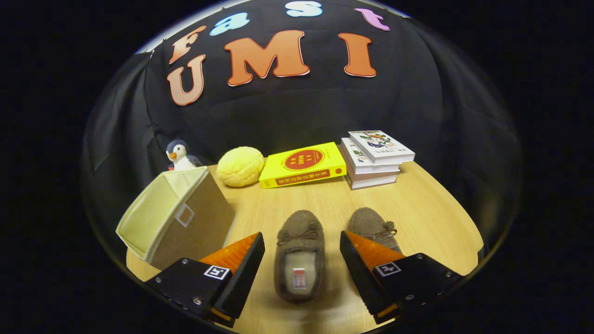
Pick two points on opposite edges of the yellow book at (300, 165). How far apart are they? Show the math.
Physical size ≈ 25.3 cm
Edge pixels: (261, 173), (342, 157)
Size in pixels = √((342 - 261)² + (173 - 157)²) = 83 px
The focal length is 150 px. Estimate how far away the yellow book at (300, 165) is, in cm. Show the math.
Depth = focal length · physical size / size in pixels = 150 · 25.3 / 83 = 45.7 cm
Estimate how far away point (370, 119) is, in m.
0.636
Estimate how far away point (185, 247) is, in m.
0.163
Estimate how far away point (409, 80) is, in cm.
47.0
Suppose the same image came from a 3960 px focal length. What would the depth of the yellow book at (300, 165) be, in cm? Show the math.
Depth = focal length · physical size / size in pixels = 3960 · 25.3 / 83 = 1207.1 cm
